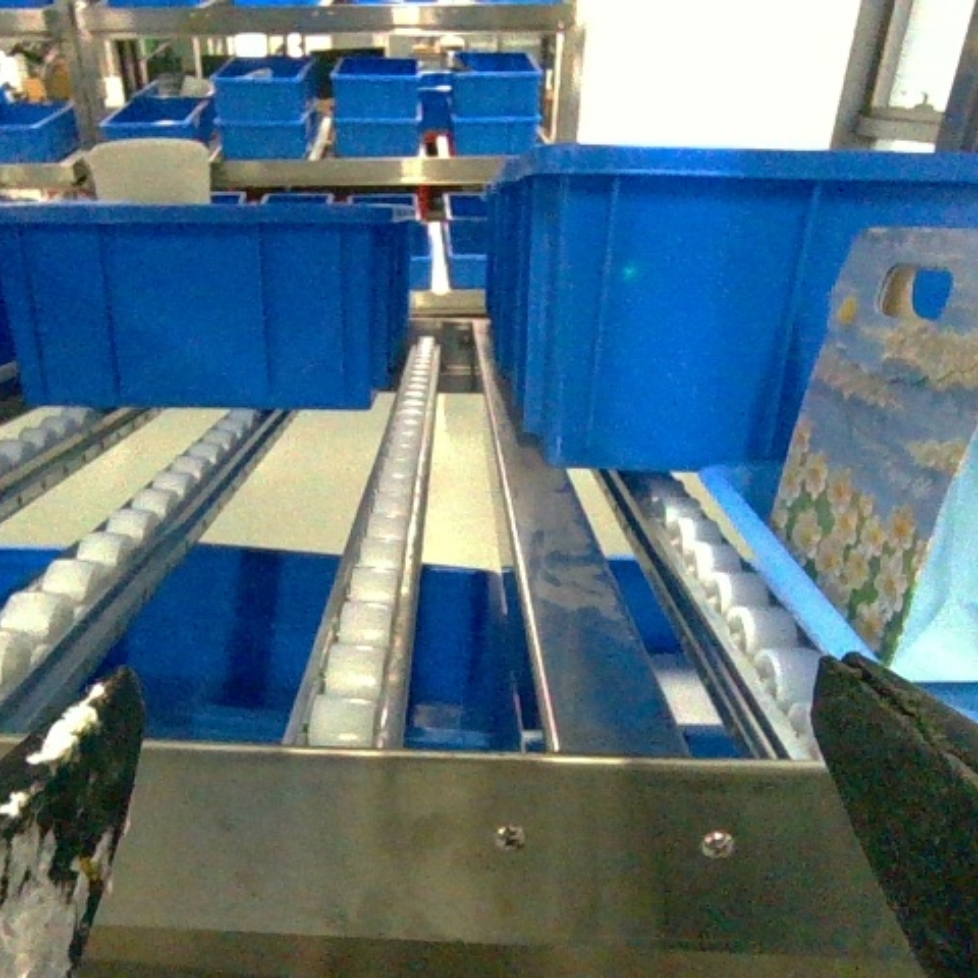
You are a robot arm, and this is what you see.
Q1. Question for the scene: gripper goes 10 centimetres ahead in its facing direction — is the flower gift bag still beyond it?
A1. Yes.

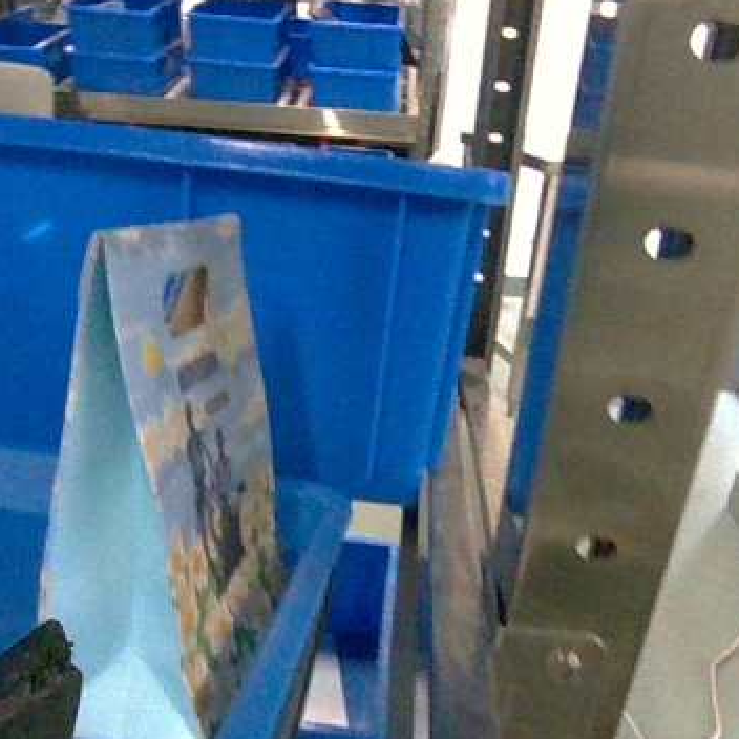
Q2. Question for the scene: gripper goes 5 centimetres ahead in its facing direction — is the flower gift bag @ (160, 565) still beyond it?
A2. Yes.

